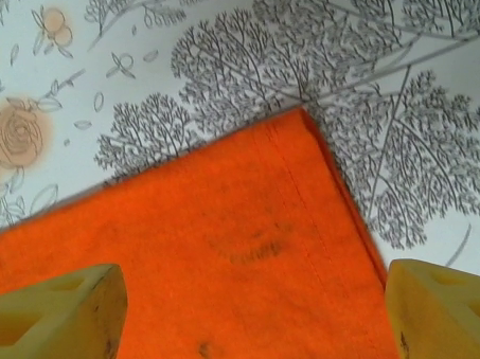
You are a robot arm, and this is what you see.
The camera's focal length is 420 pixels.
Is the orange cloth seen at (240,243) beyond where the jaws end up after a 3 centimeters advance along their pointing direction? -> yes
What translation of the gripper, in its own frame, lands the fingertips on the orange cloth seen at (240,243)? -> 0.5 centimeters left / 3.2 centimeters down / 5.0 centimeters forward
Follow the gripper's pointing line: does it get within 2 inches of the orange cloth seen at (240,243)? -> yes
